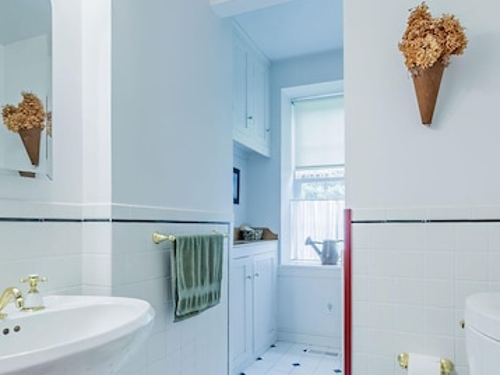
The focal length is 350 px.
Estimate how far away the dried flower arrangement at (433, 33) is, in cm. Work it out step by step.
Opposite edges: (424, 2), (424, 69)
True size ≈ 24.5 cm
Apparent size = 69 - 2 = 67 px
Depth = focal length × true size / apparent size = 350 × 24.5 / 67 = 128.0 cm
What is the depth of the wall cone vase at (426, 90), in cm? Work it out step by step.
Opposite edges: (438, 62), (423, 125)
True size ≈ 24.5 cm
Apparent size = √((438 - 423)² + (125 - 62)²) = 65 px
Depth = focal length × true size / apparent size = 350 × 24.5 / 65 = 131.9 cm
